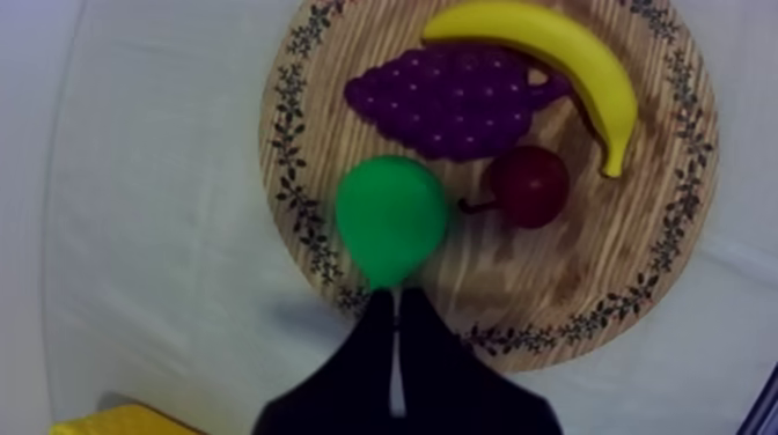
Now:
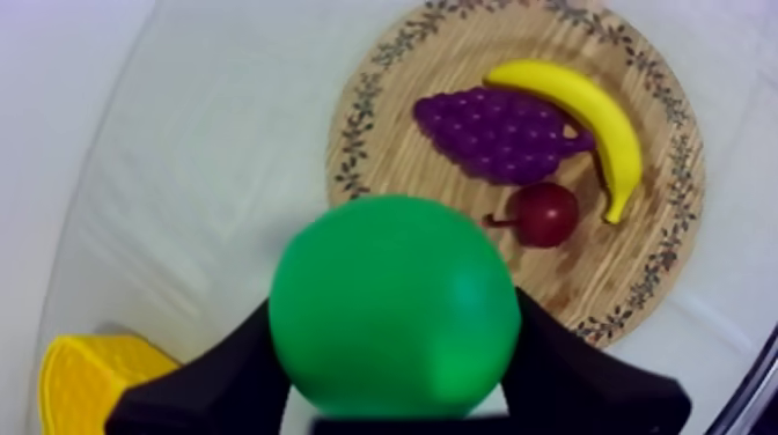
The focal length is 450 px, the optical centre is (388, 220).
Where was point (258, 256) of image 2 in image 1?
[223, 297]
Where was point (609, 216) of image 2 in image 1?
[608, 170]
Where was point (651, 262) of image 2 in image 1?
[670, 213]
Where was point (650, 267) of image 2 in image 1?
[669, 220]
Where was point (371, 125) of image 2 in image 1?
[302, 126]
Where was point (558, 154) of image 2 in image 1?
[527, 108]
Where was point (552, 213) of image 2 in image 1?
[536, 183]
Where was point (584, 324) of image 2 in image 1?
[603, 303]
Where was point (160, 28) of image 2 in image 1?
[73, 77]
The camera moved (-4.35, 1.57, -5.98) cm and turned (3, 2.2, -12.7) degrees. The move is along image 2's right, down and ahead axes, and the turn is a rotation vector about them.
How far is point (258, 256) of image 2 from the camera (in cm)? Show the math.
In image 1: (223, 297)
Lens distortion: too large to triangulate
Depth by eye ≈ 40.2 cm
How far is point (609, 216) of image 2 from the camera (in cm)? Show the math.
In image 1: (608, 170)
Lens distortion: too large to triangulate
Depth by eye ≈ 33.8 cm
